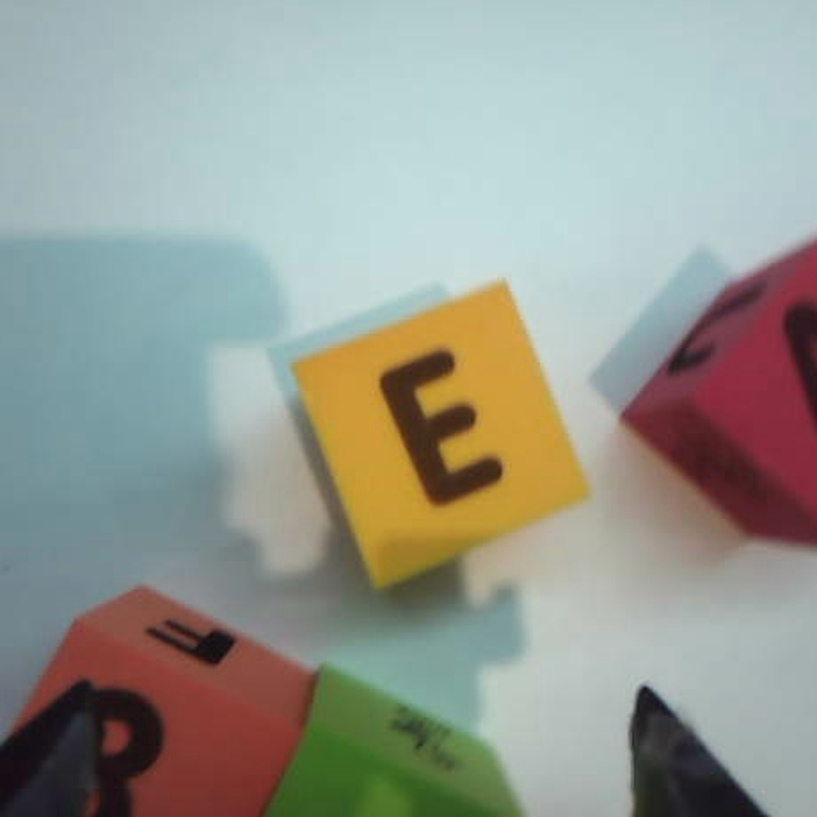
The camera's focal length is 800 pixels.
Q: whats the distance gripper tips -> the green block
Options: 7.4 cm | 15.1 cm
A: 7.4 cm
